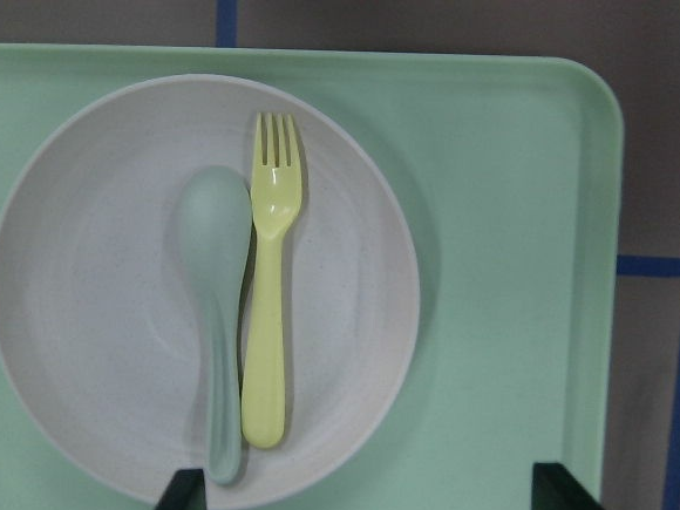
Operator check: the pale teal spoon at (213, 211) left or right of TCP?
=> left
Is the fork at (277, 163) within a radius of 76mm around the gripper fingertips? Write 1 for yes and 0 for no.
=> 0
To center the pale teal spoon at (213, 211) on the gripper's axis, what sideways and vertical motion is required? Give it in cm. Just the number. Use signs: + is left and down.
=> (+6.8, -8.2)
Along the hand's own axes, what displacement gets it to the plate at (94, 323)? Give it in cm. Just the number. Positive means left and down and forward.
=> (+13.1, -2.5, +11.9)
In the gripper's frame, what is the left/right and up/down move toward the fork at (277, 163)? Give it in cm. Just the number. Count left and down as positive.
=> (+3.6, -10.4)
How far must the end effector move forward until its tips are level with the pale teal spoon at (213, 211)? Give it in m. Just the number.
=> 0.116
